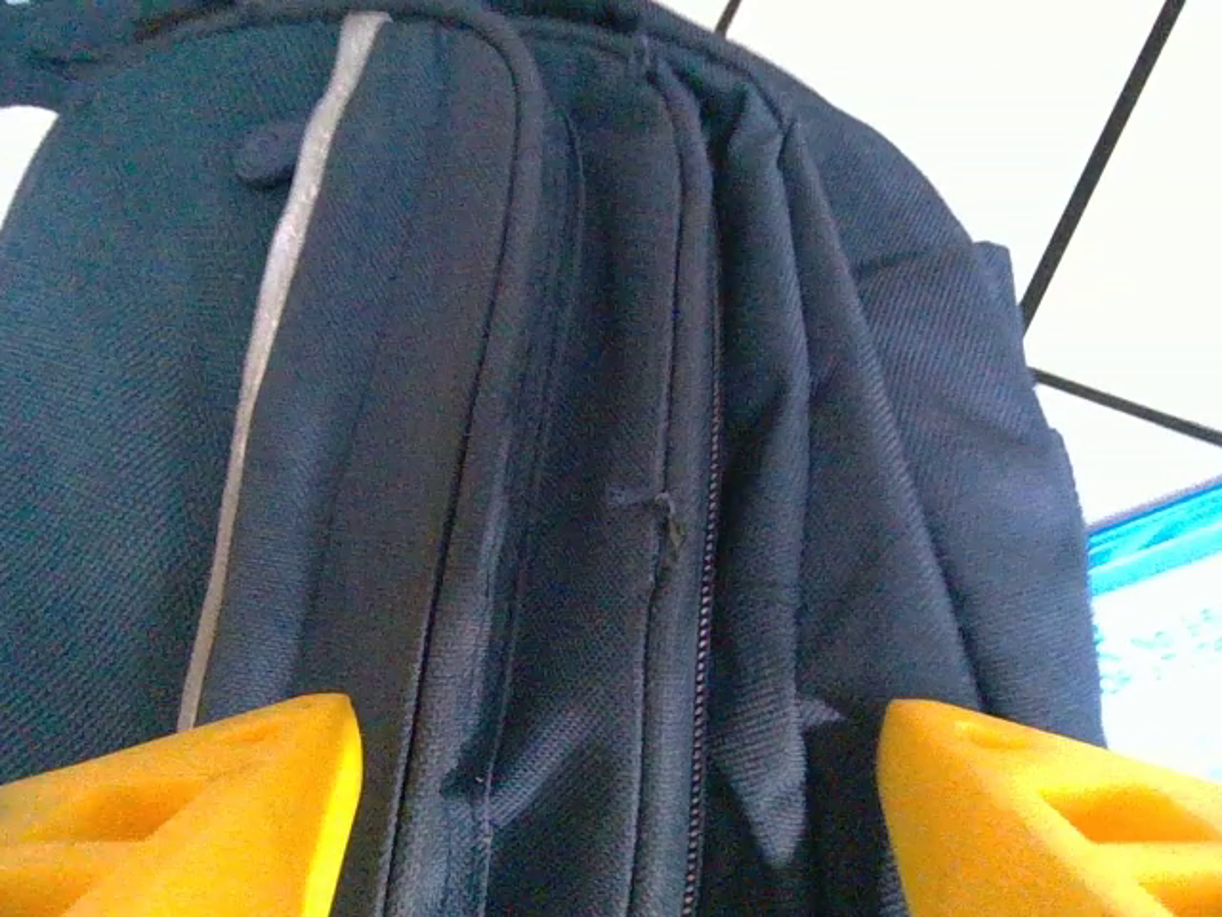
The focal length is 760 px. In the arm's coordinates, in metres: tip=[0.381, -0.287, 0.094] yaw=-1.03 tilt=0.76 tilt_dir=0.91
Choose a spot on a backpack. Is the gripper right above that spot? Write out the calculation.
Backpack: at (573, 478)
Spot straight below the gripper: (626, 735)
Offset right in the image ≈ -0.010 m
Offset up in the image ≈ 0.036 m
Image right, in the arm's axes = (cos(yaw), sin(yaw)) = (cos(-1.03), sin(-1.03)) = (0.515, -0.857)
Image up, in the arm's axes = (-sin(yaw), cos(yaw)) = (0.857, 0.515)
Move = offset right * image right + offset up * image up = -0.010 * (0.515, -0.857) + 0.036 * (0.857, 0.515) = (0.026, 0.027) m
Goal = tip + move = (0.381, -0.287) + (0.026, 0.027) = (0.407, -0.260) m
Distance to move = sqrt(0.026^2 + 0.027^2) = 0.037 m
Lined up (within 0.02 m)? 0.037 >= 0.02, so no
